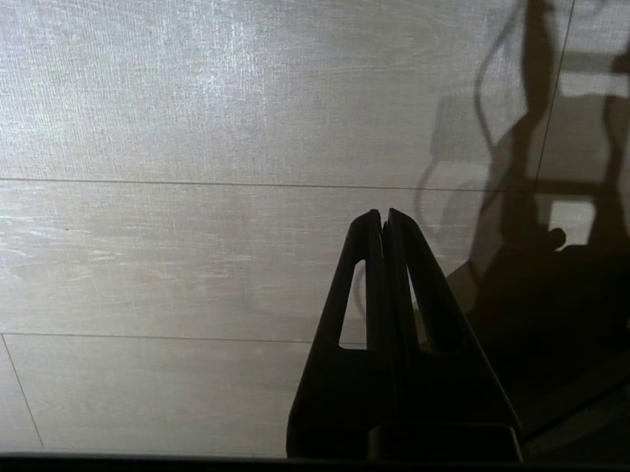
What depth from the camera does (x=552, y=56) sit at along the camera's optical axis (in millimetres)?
372

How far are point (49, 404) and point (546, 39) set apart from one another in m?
0.73

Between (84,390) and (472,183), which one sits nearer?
(472,183)

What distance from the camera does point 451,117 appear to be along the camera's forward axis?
0.40 meters

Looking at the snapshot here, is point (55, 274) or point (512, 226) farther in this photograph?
point (55, 274)

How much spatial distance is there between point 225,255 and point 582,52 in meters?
0.40

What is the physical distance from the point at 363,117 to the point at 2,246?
426 mm

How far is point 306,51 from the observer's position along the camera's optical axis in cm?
39.0

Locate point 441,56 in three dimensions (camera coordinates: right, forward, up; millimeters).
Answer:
(115, 381, 163)

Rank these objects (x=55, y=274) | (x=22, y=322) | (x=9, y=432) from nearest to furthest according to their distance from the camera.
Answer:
(x=55, y=274), (x=22, y=322), (x=9, y=432)

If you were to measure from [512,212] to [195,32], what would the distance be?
0.35 metres

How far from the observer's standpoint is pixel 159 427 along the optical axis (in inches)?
23.56

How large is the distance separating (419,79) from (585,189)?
0.21 m

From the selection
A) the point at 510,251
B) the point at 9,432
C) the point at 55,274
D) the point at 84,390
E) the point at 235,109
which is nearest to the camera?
the point at 235,109

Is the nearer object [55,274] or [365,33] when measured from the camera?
[365,33]

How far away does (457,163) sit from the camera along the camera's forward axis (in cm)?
41.8

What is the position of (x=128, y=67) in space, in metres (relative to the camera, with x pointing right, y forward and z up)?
(-0.172, 0.409, 0.156)

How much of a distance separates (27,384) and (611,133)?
29.65 inches

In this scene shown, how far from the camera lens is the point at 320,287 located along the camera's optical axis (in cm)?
48.7

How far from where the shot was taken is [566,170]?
16.18 inches

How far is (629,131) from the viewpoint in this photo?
391mm

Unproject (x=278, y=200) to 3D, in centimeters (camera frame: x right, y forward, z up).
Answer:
(-3.7, 45.0, 3.6)

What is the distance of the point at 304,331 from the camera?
20.22 inches
